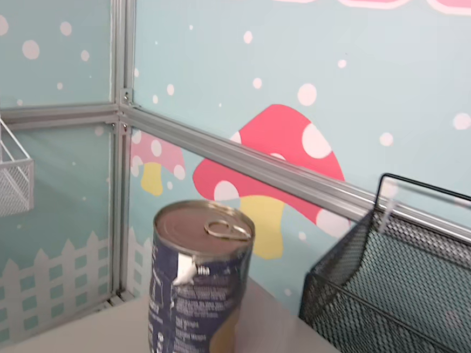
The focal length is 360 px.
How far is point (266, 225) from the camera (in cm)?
58.7
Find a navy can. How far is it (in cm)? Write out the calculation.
Pixel: (203, 235)
Endpoints: (151, 281), (242, 296)
Apparent size = √((242 − 151)² + (296 − 281)²) = 92 px
Physical size ≈ 6.5 cm
Depth = focal length × physical size / apparent size = 360 × 6.5 / 92 = 25.4 cm
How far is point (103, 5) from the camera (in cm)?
67.3
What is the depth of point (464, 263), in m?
0.376
